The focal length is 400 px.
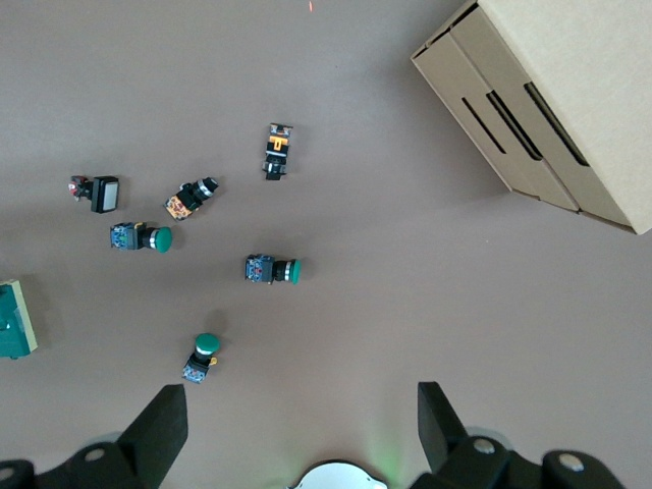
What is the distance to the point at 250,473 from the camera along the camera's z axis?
72.5 centimetres

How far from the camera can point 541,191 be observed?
0.469 meters

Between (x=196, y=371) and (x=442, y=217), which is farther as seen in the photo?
(x=196, y=371)

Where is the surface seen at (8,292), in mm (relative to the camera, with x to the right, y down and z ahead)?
(-488, 71, 595)

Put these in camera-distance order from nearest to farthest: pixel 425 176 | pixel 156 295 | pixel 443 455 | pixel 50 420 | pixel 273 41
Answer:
1. pixel 443 455
2. pixel 273 41
3. pixel 425 176
4. pixel 156 295
5. pixel 50 420

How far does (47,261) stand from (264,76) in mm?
437

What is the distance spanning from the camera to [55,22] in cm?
51.3

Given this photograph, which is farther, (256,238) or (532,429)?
(532,429)

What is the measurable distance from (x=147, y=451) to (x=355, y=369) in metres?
0.575

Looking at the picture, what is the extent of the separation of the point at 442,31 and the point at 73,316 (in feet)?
2.180

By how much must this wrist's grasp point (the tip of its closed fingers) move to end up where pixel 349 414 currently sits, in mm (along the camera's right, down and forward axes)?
(49, 235, 526)

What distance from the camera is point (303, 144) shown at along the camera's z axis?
1.833 feet

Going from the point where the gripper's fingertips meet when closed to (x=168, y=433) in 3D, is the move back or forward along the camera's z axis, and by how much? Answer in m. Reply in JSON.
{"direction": "back", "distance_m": 0.031}

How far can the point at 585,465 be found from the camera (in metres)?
0.093

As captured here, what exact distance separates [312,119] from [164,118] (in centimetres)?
20.6

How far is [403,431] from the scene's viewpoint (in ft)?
2.300

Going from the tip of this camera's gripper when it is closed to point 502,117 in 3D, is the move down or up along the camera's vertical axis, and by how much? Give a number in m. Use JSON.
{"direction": "up", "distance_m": 0.194}

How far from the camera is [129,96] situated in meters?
0.539

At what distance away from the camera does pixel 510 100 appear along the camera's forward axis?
36.2 centimetres

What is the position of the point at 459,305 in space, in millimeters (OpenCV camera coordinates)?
(211, 95, 632)

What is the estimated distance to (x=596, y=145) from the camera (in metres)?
0.315

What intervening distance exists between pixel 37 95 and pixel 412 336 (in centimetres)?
65.5

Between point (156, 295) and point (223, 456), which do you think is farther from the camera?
point (223, 456)

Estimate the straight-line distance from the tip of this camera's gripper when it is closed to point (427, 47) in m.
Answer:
0.420

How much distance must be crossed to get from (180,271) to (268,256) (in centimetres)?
14.2

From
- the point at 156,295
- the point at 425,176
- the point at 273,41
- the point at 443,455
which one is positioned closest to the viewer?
the point at 443,455

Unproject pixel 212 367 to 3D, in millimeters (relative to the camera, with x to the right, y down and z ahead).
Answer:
(-195, 204, 661)
